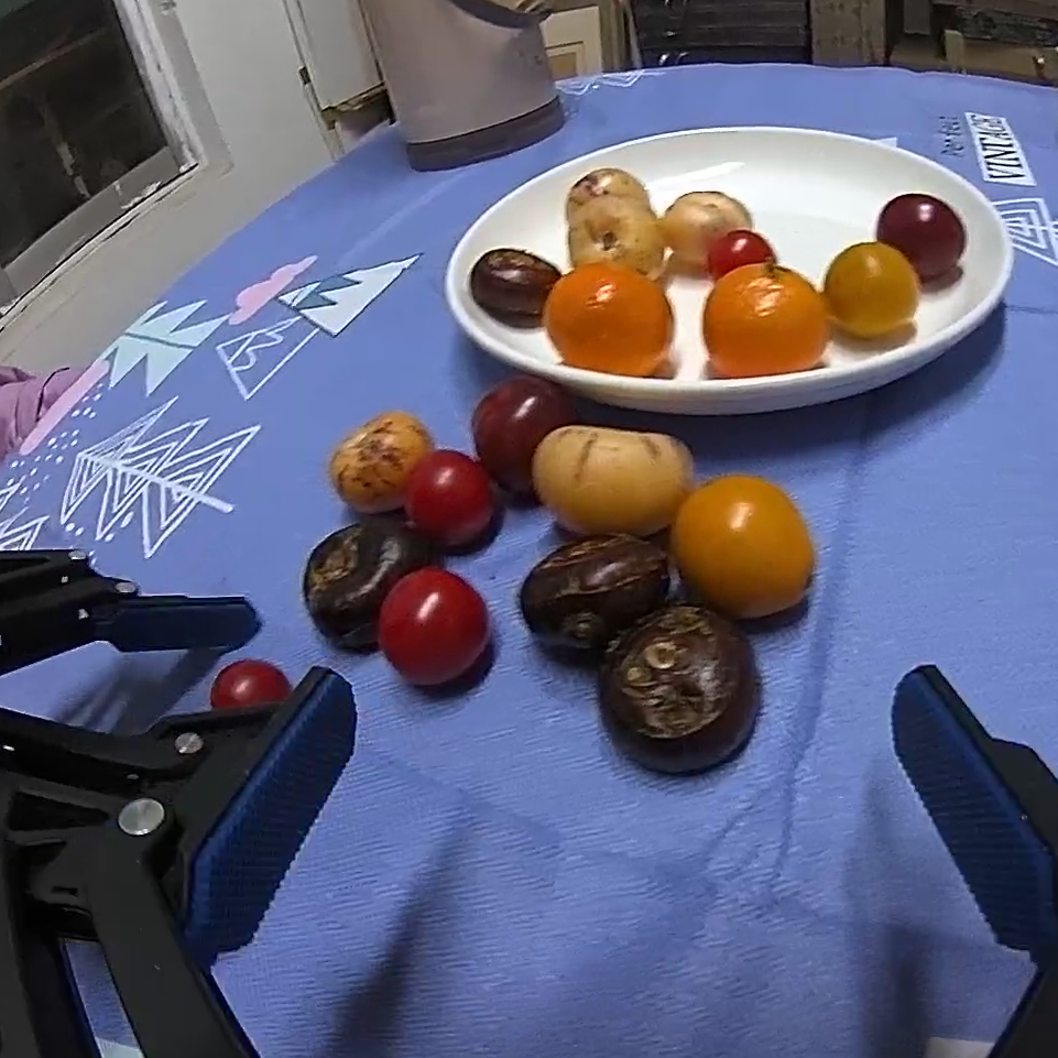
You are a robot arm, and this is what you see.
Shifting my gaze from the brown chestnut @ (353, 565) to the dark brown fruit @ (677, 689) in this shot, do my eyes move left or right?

right

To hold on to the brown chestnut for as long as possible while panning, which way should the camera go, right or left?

left

